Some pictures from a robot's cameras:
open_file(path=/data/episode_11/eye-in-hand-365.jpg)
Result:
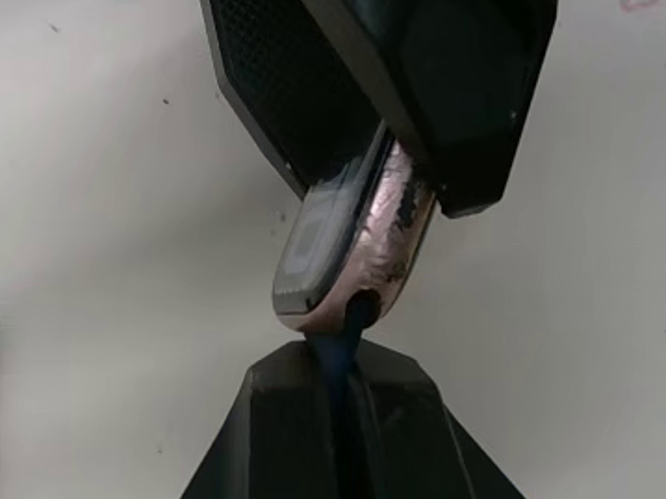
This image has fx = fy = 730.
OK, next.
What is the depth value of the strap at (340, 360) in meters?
Roughly 0.083 meters
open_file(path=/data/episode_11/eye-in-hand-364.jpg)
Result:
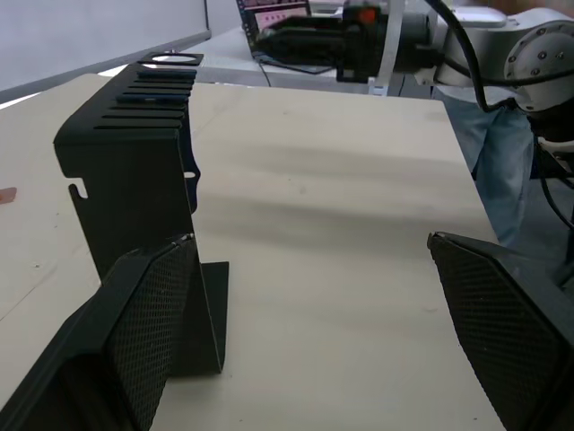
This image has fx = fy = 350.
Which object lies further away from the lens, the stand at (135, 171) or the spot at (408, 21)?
The spot at (408, 21)
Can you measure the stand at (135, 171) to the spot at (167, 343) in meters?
Roughly 0.083 meters
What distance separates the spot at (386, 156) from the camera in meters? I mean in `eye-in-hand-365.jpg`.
Roughly 0.089 meters
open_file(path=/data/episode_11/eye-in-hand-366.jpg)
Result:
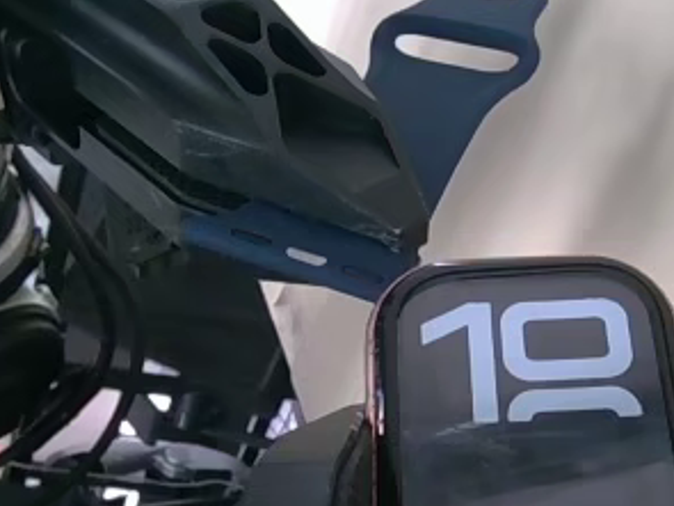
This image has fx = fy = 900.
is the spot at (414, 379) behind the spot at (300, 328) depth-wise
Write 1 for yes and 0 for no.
0
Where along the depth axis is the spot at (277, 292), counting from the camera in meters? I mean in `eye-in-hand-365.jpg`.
Roughly 0.095 meters
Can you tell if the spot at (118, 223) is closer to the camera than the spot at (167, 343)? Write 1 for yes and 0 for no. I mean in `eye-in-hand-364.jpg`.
0
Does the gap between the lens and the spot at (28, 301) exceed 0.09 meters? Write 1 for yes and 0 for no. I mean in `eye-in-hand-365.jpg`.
1
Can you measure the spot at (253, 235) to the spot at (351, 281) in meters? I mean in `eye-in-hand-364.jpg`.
Roughly 0.108 meters
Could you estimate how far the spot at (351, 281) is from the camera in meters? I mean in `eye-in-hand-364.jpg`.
Roughly 0.302 meters
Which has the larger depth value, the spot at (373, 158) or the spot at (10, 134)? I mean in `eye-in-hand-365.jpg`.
The spot at (10, 134)
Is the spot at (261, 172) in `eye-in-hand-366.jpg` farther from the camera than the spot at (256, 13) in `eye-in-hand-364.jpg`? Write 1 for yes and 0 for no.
0
